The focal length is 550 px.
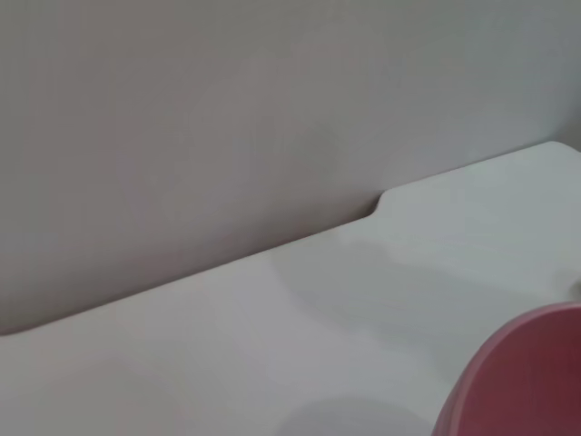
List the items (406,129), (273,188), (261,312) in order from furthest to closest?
(406,129) → (273,188) → (261,312)

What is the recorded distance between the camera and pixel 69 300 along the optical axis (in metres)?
0.356

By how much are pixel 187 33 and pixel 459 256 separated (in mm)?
306

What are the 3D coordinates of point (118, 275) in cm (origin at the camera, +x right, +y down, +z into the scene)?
(-11.1, 3.7, 37.1)

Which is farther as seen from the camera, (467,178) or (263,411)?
(467,178)

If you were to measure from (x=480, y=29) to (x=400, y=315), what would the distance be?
25.1cm

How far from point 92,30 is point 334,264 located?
24.6cm

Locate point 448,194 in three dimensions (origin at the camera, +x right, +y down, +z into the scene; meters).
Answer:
(0.166, -0.026, 0.562)

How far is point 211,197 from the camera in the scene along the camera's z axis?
38.3 centimetres

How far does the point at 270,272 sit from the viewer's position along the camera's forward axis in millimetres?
404

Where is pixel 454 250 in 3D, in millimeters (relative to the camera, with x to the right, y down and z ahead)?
(148, 26, 485)

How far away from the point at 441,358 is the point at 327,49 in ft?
0.721

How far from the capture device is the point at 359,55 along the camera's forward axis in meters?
0.388

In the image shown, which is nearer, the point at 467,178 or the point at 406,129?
the point at 406,129

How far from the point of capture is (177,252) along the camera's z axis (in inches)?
15.59

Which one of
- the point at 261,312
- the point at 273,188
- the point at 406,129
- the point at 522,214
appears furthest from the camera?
the point at 522,214

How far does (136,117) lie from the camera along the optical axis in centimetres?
30.1

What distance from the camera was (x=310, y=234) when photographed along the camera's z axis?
1.637 feet

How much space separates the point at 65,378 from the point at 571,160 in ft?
2.177

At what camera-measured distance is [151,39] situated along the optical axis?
0.277 m

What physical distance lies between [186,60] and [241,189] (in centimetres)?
12.0

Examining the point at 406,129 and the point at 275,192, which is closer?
the point at 275,192

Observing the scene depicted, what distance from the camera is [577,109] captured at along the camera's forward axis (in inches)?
29.37
